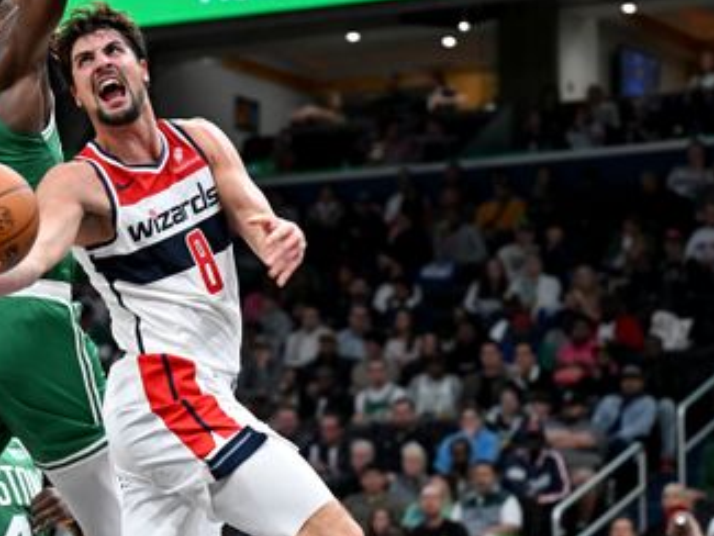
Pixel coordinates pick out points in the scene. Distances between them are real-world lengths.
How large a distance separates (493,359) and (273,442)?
13029 millimetres

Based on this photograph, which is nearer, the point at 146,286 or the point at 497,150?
the point at 146,286

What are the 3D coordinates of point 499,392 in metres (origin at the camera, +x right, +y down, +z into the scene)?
(1.21, 1.06, 19.61)

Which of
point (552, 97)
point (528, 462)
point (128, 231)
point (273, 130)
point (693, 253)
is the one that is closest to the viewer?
point (128, 231)

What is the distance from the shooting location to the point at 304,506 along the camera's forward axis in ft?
21.5

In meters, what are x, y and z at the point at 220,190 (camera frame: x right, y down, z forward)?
(-0.40, -0.23, 6.78)

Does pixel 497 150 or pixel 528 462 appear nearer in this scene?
pixel 528 462

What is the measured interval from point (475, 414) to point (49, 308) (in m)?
11.8

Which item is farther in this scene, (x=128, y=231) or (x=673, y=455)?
(x=673, y=455)

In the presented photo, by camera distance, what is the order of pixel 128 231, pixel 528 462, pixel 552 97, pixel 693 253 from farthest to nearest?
pixel 552 97 → pixel 693 253 → pixel 528 462 → pixel 128 231

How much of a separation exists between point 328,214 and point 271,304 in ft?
5.51

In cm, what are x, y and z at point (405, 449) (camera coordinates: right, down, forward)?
(38, 142, 1803)

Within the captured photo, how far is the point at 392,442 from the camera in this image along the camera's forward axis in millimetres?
18869

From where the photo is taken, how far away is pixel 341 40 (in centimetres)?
3125

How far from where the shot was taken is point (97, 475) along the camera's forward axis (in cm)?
703

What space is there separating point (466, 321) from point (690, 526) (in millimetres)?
4733

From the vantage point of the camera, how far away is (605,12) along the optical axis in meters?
28.6

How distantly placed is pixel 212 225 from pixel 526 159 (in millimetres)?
17803

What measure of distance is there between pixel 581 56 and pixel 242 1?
315 inches

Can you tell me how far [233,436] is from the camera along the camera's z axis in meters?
6.58

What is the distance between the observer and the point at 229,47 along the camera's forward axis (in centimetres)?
2986

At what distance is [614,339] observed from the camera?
20.2 meters

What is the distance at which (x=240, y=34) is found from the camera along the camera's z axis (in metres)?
28.5
